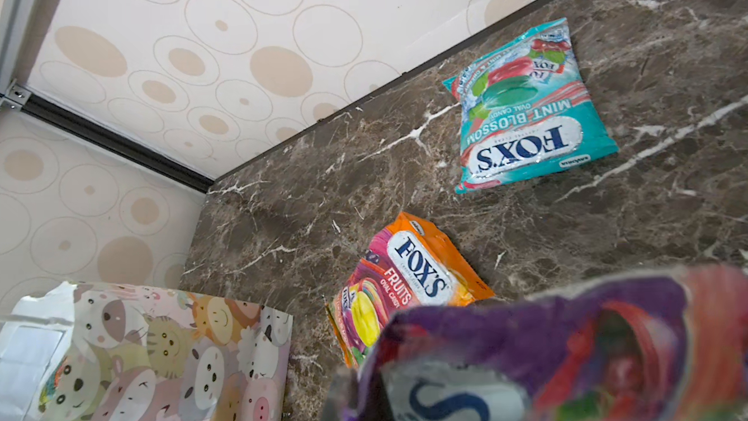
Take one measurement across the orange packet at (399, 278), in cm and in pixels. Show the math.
Real span: about 15.5 cm
Edge pixels: (329, 315), (457, 249)
Apparent span = sqrt((457 - 329)^2 + (315 - 249)^2) = 144 px
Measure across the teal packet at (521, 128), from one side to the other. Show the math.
Real span: about 13.4 cm
Edge pixels: (492, 52), (540, 176)
Apparent span = sqrt((540 - 492)^2 + (176 - 52)^2) = 133 px
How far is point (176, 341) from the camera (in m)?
0.336
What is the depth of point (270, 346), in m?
0.455
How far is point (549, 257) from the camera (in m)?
0.312
